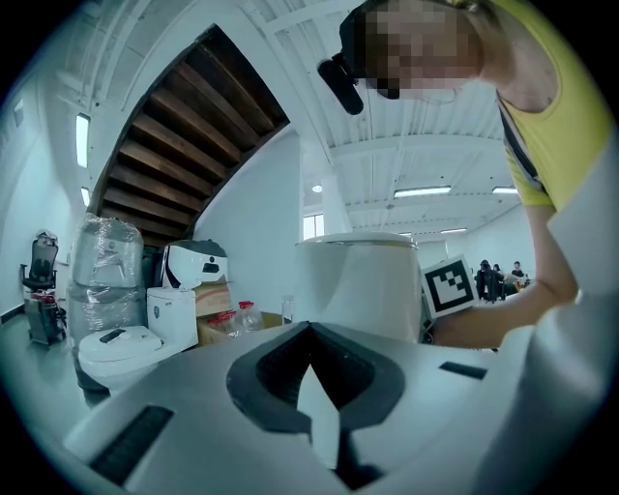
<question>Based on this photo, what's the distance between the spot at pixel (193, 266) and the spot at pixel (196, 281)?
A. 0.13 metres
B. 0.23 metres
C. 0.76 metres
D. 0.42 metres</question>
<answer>B. 0.23 metres</answer>
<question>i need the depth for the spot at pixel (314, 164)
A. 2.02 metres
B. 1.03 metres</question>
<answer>A. 2.02 metres</answer>
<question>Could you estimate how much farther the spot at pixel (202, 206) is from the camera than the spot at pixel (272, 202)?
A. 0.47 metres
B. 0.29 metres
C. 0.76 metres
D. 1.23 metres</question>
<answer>B. 0.29 metres</answer>
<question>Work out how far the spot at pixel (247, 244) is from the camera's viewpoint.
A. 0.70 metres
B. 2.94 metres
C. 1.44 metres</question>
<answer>C. 1.44 metres</answer>
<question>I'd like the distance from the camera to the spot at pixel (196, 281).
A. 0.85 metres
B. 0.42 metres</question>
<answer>A. 0.85 metres</answer>
